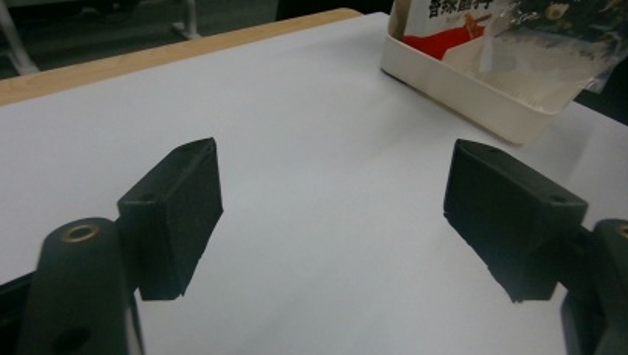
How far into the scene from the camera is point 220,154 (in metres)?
0.287

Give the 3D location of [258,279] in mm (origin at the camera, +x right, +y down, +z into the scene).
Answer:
(-36, 66, 213)

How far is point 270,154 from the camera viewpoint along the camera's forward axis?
0.299 metres

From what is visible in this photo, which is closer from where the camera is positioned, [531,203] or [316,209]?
[531,203]

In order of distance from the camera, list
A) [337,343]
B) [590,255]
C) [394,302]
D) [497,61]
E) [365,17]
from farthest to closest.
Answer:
[365,17] → [497,61] → [394,302] → [337,343] → [590,255]

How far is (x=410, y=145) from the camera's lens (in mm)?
348

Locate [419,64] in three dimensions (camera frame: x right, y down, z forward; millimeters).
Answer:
(129, -138, 405)

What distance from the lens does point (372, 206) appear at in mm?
278

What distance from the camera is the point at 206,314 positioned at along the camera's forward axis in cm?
19.2

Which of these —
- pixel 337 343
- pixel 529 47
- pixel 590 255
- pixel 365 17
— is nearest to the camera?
pixel 590 255

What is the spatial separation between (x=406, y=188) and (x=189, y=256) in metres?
0.246

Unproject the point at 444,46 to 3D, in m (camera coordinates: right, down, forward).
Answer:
(0.167, -0.169, 0.424)

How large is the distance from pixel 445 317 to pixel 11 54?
175.6 cm

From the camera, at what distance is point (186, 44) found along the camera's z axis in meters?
0.443

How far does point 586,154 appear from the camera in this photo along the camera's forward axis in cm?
40.2

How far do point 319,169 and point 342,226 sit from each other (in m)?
0.062

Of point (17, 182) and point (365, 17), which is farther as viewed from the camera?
point (365, 17)

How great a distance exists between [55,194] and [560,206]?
284 millimetres

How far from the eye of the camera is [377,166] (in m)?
0.315

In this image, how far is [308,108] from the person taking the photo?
362 millimetres

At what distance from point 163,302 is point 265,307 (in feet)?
0.196

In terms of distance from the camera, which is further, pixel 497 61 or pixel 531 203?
pixel 497 61

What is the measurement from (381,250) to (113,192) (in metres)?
0.202
